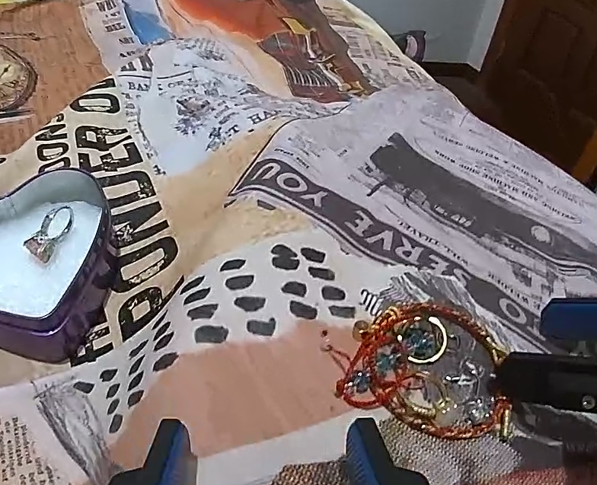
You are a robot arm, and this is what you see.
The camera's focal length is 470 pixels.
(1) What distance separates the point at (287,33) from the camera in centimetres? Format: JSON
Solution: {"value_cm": 57.8}
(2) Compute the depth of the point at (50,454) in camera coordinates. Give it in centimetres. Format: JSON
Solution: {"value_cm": 15.4}
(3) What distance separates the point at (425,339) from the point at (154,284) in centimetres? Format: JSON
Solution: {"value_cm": 12.9}
